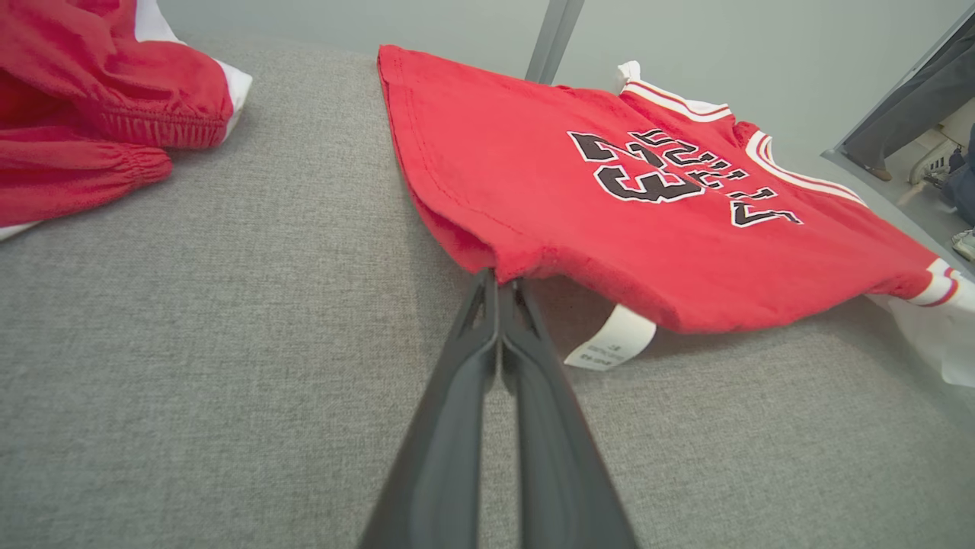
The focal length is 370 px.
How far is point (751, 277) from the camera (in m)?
0.233
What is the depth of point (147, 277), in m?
0.143
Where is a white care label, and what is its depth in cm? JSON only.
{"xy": [624, 336], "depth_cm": 14.2}
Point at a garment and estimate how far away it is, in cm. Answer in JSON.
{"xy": [624, 191], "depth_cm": 26.6}
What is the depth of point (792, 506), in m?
0.161
